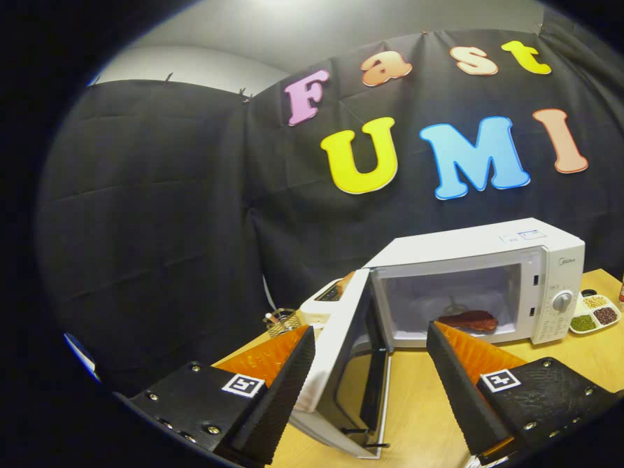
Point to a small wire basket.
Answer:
(281,322)

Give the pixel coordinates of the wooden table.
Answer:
(615, 355)

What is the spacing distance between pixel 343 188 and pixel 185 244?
0.666 m

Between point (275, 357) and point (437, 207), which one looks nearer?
point (275, 357)

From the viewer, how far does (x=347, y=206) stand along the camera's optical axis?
834 millimetres

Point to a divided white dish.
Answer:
(593, 313)

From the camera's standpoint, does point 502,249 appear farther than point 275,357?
Yes

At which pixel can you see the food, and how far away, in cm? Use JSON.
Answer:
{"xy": [469, 320], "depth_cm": 33.4}

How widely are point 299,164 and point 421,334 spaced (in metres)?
0.835

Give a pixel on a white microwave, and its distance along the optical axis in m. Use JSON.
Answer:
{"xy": [476, 257], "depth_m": 0.255}

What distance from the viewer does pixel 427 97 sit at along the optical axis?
1.987 ft

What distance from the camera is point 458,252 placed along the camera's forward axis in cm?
29.8

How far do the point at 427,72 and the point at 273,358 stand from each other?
101.6 centimetres

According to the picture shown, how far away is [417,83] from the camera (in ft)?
2.014

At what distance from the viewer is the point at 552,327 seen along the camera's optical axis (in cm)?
17.8

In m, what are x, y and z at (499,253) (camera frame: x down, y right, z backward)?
(0.031, 0.252, -0.236)

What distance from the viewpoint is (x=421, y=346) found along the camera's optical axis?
0.349 m

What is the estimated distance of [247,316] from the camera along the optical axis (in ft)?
3.094

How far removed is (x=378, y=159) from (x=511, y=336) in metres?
0.730

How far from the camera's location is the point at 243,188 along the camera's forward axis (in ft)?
3.364

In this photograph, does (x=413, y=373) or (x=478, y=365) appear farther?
(x=413, y=373)

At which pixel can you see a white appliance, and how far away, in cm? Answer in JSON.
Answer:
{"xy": [329, 295], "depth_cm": 48.0}

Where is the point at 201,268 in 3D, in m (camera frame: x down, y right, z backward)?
(0.149, -0.454, -0.838)
